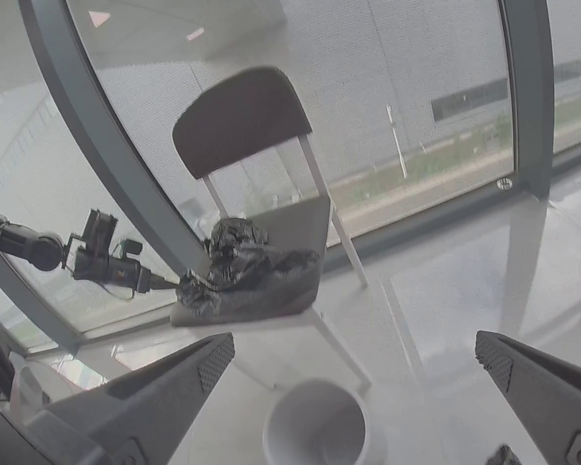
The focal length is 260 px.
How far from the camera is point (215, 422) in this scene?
796 millimetres

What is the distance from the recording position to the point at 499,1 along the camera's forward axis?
1.518 ft

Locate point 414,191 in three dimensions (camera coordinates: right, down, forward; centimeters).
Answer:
(49.2, -16.1, 93.1)

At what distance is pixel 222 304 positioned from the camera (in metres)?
0.469

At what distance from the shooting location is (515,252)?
0.664 metres

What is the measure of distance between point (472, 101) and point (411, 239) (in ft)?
1.957

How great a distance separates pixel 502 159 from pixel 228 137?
1066mm

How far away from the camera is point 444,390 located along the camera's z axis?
0.528 meters

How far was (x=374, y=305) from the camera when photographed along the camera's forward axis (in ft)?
2.767

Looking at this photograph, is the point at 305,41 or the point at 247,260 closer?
the point at 247,260

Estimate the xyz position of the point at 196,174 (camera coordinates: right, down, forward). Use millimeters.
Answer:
(-286, -167, 759)

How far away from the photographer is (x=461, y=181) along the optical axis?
34.99 inches

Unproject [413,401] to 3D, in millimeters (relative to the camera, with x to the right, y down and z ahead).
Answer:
(296, 453, 554)

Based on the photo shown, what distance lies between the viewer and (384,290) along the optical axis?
86.5 centimetres

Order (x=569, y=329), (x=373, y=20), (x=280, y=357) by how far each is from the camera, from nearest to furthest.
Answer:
(x=569, y=329) < (x=373, y=20) < (x=280, y=357)

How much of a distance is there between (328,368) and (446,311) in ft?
1.342

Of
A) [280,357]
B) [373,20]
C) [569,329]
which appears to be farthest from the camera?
[280,357]

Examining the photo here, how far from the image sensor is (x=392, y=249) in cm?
98.6

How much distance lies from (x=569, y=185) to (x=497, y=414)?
3.280 feet

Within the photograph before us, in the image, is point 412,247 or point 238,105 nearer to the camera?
point 238,105

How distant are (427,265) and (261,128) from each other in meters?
0.724

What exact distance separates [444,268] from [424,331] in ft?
0.829

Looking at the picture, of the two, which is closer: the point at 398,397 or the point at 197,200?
the point at 398,397
